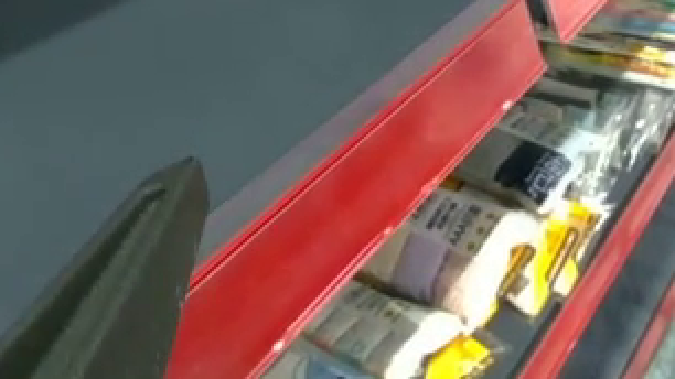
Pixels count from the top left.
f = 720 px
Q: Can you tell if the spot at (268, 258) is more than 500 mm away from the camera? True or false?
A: false
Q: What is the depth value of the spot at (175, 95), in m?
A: 0.285 m
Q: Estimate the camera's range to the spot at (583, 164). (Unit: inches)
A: 29.9 in
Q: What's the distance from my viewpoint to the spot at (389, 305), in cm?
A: 69.4 cm
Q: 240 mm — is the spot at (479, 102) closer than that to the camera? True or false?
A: false
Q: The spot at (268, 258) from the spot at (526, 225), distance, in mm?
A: 531 mm
